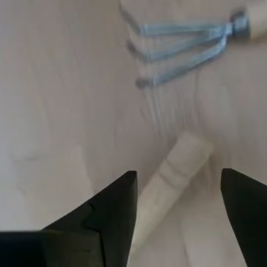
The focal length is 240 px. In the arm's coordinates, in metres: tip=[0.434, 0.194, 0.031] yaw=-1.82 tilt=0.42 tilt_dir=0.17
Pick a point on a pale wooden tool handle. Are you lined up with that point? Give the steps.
Pale wooden tool handle: at (168, 185)
Spot straight below the gripper: (182, 170)
Gap right in the picture: about -0.008 m
Gap up in the picture: about -0.008 m
Picture right, in the arm's axes = (cos(yaw), sin(yaw)) = (cos(-1.82), sin(-1.82)) = (-0.247, -0.969)
Picture up, in the arm's axes = (-sin(yaw), cos(yaw)) = (0.969, -0.247)
Move = gap right * picture right + gap up * picture up = -0.008 * (-0.247, -0.969) + (-0.008) * (0.969, -0.247) = (-0.006, 0.010) m
Goal = tip + move = (0.434, 0.194) + (-0.006, 0.010) = (0.428, 0.204) m
Distance to move = sqrt((-0.006)^2 + 0.010^2) = 0.012 m
Lined up (within 0.02 m)? 0.012 < 0.02, so yes
